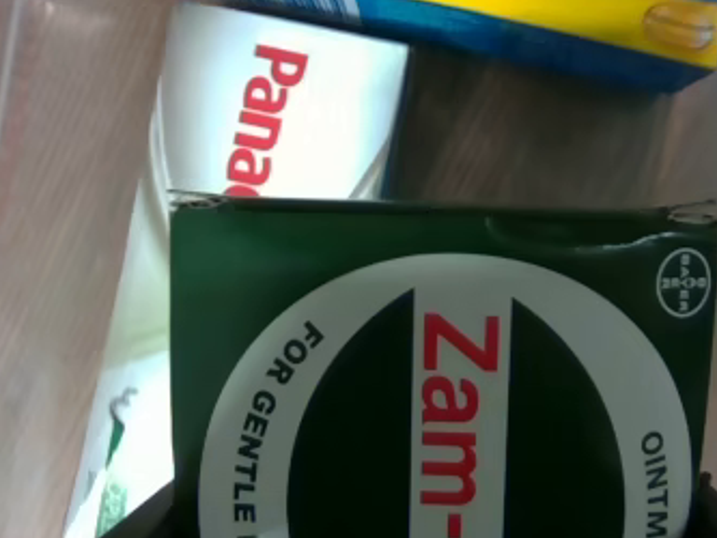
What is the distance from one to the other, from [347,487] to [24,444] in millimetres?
148

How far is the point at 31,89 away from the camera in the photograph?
7.19 inches

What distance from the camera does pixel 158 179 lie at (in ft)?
0.468

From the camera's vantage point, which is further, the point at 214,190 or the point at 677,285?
the point at 214,190

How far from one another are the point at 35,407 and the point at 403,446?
148 mm

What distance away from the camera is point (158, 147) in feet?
0.465

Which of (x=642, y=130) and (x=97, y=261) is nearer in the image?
(x=642, y=130)

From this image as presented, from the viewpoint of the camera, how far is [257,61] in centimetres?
13.3

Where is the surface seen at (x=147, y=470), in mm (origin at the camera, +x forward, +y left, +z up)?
(150, 43, -41)

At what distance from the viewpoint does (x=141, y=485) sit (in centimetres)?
15.0

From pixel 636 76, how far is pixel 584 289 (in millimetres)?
96

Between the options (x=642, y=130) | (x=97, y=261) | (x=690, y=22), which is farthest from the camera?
(x=97, y=261)

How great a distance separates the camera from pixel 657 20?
0.399 feet

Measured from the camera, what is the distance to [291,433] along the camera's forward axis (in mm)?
73

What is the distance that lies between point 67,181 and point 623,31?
0.447 feet

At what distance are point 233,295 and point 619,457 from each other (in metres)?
0.043

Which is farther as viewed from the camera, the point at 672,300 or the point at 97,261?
the point at 97,261

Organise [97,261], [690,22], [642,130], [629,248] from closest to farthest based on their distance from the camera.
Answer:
[629,248] → [690,22] → [642,130] → [97,261]

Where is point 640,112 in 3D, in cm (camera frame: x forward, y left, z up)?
(16.0, -6.7, 3.7)

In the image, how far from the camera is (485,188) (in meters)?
0.167

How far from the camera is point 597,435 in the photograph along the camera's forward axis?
69mm

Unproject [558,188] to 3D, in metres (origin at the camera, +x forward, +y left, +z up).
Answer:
(0.165, -0.048, 0.020)

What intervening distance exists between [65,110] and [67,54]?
0.014 m
